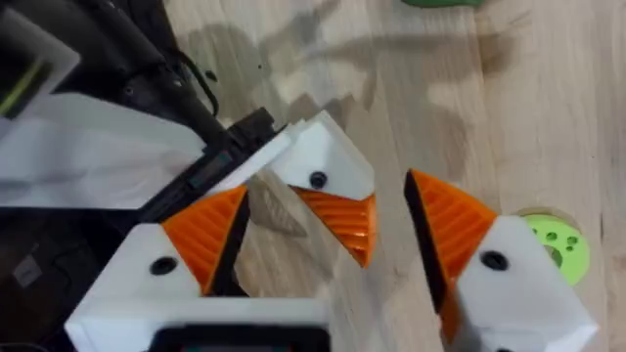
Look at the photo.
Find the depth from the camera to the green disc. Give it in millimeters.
~352 millimetres
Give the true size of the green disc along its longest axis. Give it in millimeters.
~73 millimetres
